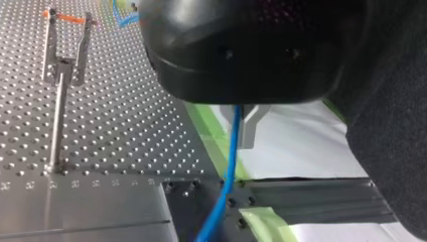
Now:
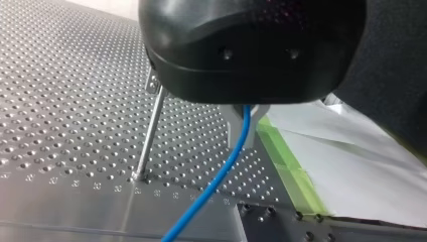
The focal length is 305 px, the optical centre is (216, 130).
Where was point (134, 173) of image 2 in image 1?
[47, 166]
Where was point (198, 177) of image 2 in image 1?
[121, 160]
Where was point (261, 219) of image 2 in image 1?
[186, 194]
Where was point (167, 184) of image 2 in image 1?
[86, 172]
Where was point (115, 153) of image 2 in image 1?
[24, 145]
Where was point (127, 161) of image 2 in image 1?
[39, 153]
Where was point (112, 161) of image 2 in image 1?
[21, 155]
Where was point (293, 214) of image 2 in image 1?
[217, 183]
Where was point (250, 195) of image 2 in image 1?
[175, 171]
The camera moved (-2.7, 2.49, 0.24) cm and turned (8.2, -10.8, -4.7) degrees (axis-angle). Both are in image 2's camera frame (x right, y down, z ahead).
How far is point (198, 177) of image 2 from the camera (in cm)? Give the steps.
In image 1: (121, 160)
Lens distortion: small
With the camera's turn undone = (121, 160) rotated by (-8.2, 10.8, 4.7) degrees = (176, 197)
Parallax in x = 176 - 198 = -22 px
Pixels from centre = 176 - 216 = -40 px
Depth = (focal length * move right - pixels from centre * move ahead) / parallax = (305 * (-2.7) - (-40) * 0.24) / (-22) = (-823.5 - (-9.6)) / (-22) = -813.9 / (-22) = 37.0 cm
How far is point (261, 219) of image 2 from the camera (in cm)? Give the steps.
In image 1: (186, 194)
Lens distortion: small
With the camera's turn undone = (186, 194) rotated by (-8.2, 10.8, 4.7) degrees = (236, 241)
Parallax in x = 236 - 261 = -25 px
Pixels from centre = 236 - 216 = 20 px
Depth = (focal length * move right - pixels from centre * move ahead) / parallax = (305 * (-2.7) - 20 * 0.24) / (-25) = (-823.5 - 4.8) / (-25) = -828.3 / (-25) = 33.1 cm
